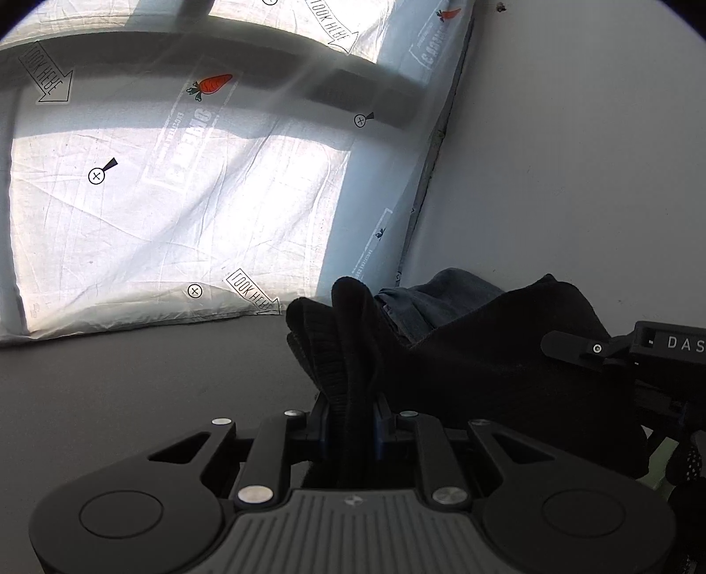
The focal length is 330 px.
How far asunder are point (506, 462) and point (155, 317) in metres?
0.621

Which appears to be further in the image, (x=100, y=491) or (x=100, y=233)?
(x=100, y=233)

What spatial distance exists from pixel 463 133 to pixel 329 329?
2.322 feet

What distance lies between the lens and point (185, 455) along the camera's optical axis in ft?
0.255

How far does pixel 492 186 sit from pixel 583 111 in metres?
0.267

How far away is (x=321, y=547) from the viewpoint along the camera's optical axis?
4.7cm

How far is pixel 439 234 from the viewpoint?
743 millimetres

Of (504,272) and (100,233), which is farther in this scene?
(504,272)

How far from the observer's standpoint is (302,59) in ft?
1.396

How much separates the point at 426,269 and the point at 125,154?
68.8 centimetres

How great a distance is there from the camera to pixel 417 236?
0.797 metres

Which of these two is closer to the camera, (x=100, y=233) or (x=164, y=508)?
(x=164, y=508)

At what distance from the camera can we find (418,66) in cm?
53.8

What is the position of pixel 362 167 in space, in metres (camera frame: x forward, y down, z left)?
(0.621, -0.315, -0.023)

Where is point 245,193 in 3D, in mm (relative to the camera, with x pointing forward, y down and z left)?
(533, -229, 190)

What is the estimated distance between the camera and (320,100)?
0.492 metres

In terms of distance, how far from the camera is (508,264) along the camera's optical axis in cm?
60.8

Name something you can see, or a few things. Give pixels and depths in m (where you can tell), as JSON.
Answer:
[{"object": "black garment", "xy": [486, 353]}, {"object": "plain white wall", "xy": [574, 154], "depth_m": 0.443}, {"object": "white printed sheet", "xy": [177, 198], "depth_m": 0.461}]
